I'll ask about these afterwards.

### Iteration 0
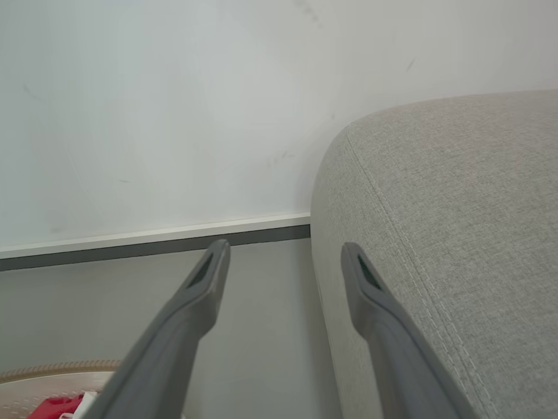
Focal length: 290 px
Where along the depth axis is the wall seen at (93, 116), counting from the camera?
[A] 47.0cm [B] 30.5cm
A
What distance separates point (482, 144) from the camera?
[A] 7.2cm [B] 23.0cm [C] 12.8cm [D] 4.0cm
B
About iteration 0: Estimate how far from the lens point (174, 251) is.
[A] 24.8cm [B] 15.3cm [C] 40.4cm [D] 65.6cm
D

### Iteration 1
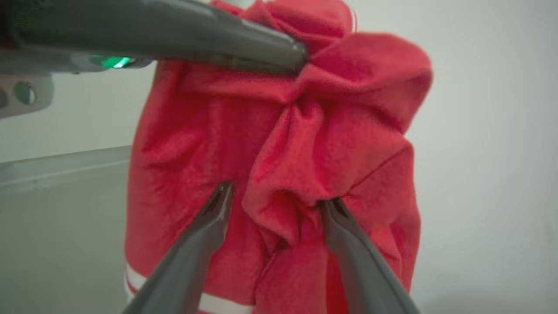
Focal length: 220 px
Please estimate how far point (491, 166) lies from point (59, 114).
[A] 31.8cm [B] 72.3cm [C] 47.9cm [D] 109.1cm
D
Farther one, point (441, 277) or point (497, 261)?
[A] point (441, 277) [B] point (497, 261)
A
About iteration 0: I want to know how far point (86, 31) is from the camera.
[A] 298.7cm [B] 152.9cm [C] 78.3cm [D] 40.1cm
D

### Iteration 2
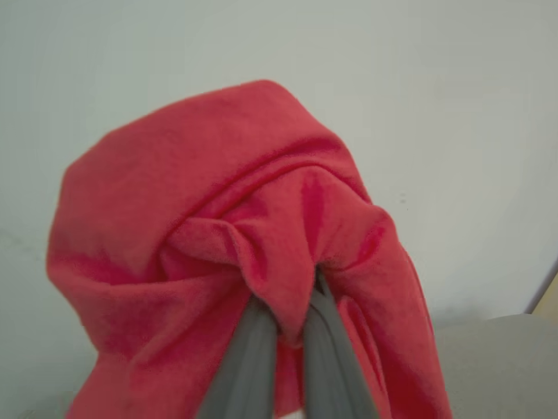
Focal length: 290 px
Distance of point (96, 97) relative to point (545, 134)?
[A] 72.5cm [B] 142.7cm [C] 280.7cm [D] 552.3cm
A
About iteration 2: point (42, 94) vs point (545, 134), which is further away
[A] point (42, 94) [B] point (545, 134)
B
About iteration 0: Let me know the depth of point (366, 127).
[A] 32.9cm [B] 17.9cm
A
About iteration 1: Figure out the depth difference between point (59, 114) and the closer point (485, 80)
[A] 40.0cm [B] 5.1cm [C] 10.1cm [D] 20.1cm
D
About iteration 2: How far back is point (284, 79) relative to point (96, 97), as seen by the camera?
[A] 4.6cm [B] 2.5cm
A
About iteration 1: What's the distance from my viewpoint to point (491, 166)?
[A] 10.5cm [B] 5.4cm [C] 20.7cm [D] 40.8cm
D
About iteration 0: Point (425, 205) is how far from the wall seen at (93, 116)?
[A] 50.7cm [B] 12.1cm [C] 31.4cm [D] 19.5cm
A
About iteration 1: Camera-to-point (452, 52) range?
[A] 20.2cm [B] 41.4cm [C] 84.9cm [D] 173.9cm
B
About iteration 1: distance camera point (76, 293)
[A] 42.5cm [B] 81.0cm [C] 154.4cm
A
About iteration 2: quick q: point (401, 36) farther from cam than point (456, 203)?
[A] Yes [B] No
B
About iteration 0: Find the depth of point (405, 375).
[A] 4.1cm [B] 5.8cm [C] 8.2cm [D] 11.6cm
B
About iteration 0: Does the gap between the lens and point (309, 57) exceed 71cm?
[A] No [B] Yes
A
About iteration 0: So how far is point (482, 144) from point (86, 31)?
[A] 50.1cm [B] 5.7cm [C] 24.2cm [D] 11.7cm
A
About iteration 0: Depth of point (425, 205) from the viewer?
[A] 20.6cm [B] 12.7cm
A
